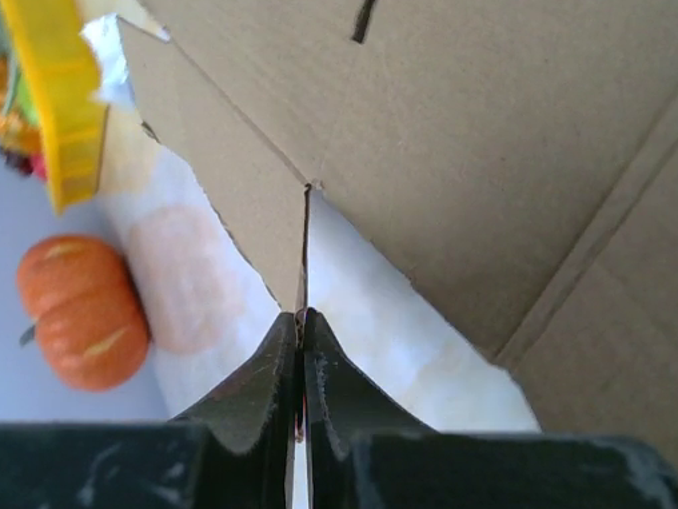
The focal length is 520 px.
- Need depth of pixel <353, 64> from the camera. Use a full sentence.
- The camera's distance to pixel <353, 64> comes out to 12.4 centimeters.
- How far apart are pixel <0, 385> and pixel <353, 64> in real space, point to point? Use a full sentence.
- The 3D distance between pixel <0, 385> and pixel <353, 64> comes to 84.7 centimeters.
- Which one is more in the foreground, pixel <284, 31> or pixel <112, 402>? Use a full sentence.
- Weighing pixel <284, 31> against pixel <112, 402> for camera distance, the nearer is pixel <284, 31>.
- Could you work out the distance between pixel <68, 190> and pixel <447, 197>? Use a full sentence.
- The distance from pixel <68, 190> to pixel <447, 197> is 66.4 centimeters.
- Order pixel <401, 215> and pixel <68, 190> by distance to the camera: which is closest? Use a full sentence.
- The nearer to the camera, of pixel <401, 215> and pixel <68, 190>, is pixel <401, 215>.
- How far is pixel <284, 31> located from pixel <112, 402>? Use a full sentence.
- Going straight from pixel <284, 31> to pixel <112, 402> covers 82.0 centimeters.
